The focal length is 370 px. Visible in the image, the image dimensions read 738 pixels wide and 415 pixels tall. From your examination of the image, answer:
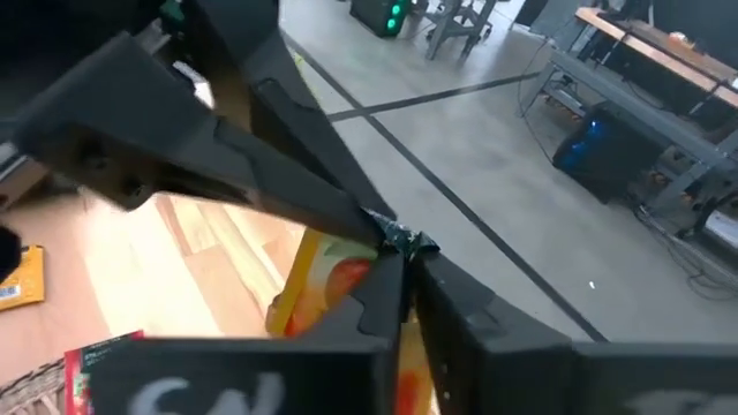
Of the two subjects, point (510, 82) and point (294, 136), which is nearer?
point (294, 136)

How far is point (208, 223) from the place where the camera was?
0.52 metres

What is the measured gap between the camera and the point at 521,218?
1985 mm

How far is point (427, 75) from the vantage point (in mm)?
2824

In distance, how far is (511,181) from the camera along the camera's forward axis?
219.2 cm

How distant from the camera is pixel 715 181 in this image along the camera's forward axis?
257.2 centimetres

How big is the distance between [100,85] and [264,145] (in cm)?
3.9

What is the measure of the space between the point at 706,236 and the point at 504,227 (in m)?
1.60

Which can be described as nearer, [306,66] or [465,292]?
[465,292]

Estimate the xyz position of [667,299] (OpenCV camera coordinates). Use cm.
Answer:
(154.2, 47.9, 189.7)

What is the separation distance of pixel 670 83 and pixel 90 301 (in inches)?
109.81

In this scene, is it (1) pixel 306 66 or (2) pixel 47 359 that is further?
(1) pixel 306 66

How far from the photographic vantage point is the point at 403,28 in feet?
10.67

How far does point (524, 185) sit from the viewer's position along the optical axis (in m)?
2.20

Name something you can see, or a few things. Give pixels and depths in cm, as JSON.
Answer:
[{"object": "held sachet", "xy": [323, 283], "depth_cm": 12.5}]

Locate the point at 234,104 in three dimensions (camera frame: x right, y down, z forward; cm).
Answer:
(-4.2, -3.2, 11.7)

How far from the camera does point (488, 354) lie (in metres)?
0.06

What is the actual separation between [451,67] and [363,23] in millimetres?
820
